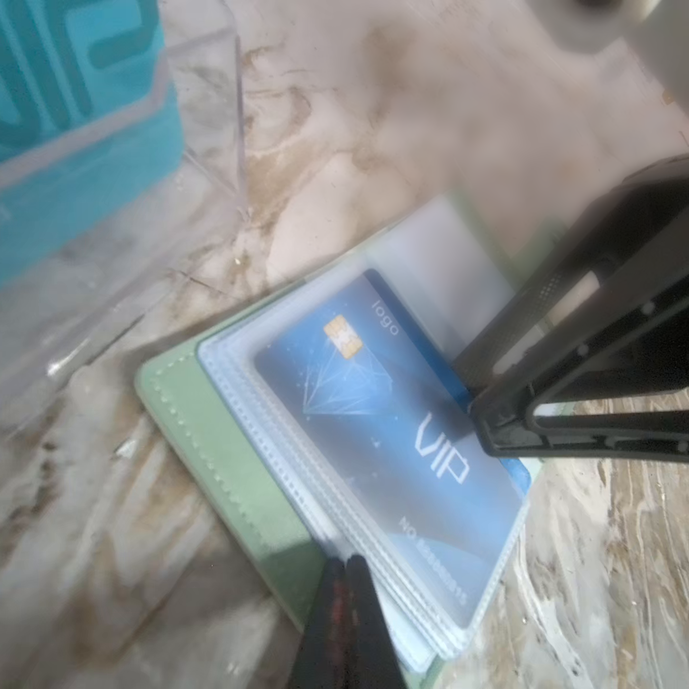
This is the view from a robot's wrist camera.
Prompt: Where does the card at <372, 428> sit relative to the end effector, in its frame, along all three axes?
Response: Right by 0.9 cm, up by 2.4 cm and forward by 2.6 cm.

